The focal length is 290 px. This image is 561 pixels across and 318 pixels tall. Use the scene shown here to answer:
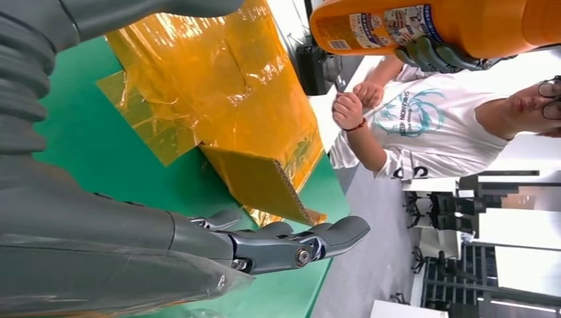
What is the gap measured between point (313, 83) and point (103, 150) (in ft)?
1.733

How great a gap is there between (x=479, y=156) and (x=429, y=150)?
0.154 m

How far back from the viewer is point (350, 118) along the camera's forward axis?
0.883 metres

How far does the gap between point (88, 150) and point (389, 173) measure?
993 mm

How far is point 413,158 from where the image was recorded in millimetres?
1035

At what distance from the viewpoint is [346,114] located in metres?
0.876

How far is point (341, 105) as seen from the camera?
2.851 feet

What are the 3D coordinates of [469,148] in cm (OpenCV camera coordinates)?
(65.5, -5.0, 97.5)

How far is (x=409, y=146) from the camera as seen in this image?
1.067 meters

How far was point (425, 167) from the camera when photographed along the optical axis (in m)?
1.029

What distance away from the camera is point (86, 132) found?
0.262m

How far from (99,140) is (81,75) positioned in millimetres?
62

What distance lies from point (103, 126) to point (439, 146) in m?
1.053

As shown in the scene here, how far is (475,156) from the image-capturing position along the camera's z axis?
971mm

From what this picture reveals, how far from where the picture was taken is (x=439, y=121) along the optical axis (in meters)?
1.011

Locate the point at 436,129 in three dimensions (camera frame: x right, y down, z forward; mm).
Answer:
(560, -121, 1013)

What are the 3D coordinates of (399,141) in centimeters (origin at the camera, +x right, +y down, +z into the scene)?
(45.7, -8.3, 108.5)
